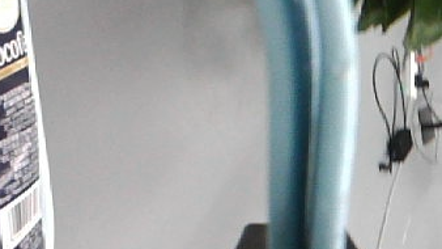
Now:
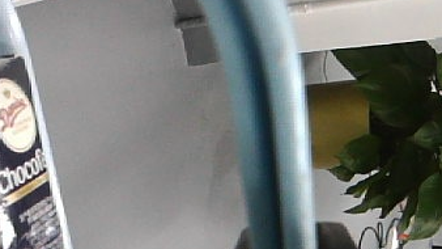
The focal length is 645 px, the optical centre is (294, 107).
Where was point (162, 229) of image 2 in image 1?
[133, 77]
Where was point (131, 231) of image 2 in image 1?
[94, 82]
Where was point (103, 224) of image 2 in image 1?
[57, 78]
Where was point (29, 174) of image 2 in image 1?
moved
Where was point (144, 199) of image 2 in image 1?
[102, 46]
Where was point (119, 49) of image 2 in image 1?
out of view
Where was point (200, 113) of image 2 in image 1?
out of view
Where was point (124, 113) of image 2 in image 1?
out of view
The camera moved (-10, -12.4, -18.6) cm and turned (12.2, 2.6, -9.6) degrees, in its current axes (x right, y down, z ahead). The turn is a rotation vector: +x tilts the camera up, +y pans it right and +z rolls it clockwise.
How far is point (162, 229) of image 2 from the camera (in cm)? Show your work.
In image 1: (133, 77)
Lens distortion: small
Corrected for the turn = (133, 77) rotated by (-12.2, -2.6, 9.6) degrees = (96, 185)
Parallax in x = 96 − 162 = -66 px
Pixels from centre = 96 − 294 = -198 px
Depth = (focal length × move right − pixels from centre × move ahead) / parallax = (645 × (-10) − (-198) × (-18.6)) / (-66) = (-6450 − 3682.8) / (-66) = -10132.8 / (-66) = 153.5 cm
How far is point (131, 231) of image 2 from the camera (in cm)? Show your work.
In image 1: (94, 82)
Lens distortion: small
Corrected for the turn = (94, 82) rotated by (-12.2, -2.6, 9.6) degrees = (55, 184)
Parallax in x = 55 − 131 = -76 px
Pixels from centre = 55 − 294 = -239 px
Depth = (focal length × move right − pixels from centre × move ahead) / parallax = (645 × (-10) − (-239) × (-18.6)) / (-76) = (-6450 − 4445.4) / (-76) = -10895.4 / (-76) = 143.4 cm
